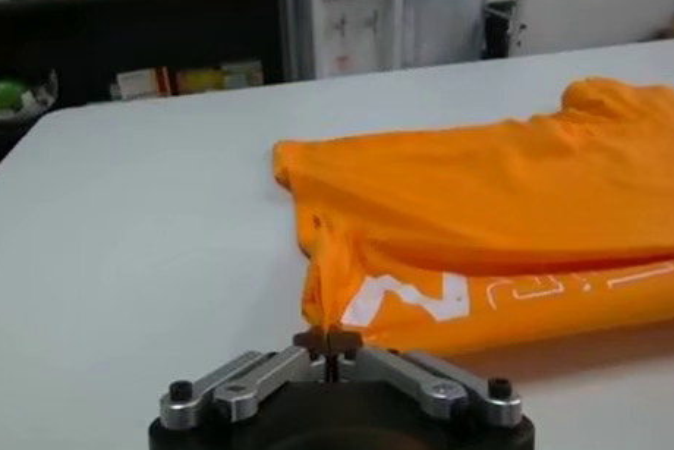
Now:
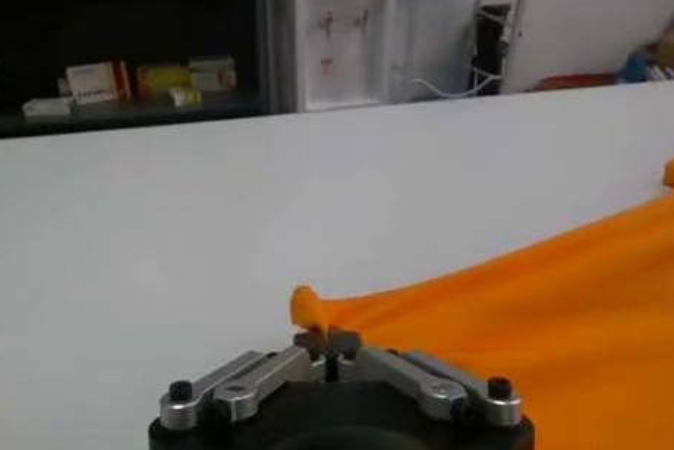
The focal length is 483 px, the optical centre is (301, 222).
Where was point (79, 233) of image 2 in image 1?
[150, 150]
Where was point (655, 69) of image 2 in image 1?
hidden
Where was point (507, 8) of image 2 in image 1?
[511, 4]
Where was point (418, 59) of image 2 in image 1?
[430, 55]
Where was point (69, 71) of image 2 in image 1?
[119, 77]
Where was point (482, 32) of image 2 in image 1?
[490, 28]
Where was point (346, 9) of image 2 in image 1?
[358, 12]
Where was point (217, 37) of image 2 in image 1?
[246, 42]
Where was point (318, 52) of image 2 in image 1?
[334, 50]
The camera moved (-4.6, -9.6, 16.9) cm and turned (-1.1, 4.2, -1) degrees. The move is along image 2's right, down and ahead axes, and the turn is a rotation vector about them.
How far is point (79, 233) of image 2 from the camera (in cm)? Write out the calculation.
Same point in image 1: (150, 150)
Lens distortion: small
With the camera's turn undone = (150, 150) rotated by (1.1, -4.2, 1) degrees = (111, 135)
Shift in y = 135 - 233 = -98 px
Pixels from centre = 135 - 222 = -87 px
Depth = (focal length · move down - pixels from centre · move ahead) / shift = (483 · (-9.6) - (-87) · 16.9) / (-98) = (-4636.8 - (-1470.3)) / (-98) = -3166.5 / (-98) = 32.3 cm
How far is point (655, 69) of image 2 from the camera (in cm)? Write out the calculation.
Same point in image 1: hidden, so can't triangulate
Estimated depth ≈ 182.3 cm
